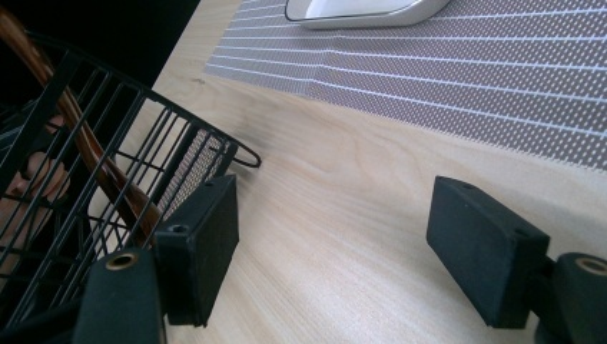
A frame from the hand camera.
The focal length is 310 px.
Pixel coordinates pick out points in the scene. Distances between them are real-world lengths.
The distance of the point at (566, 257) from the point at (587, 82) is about 0.093 meters.
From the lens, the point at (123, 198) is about 0.198 meters away.
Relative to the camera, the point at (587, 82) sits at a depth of 0.116 meters.
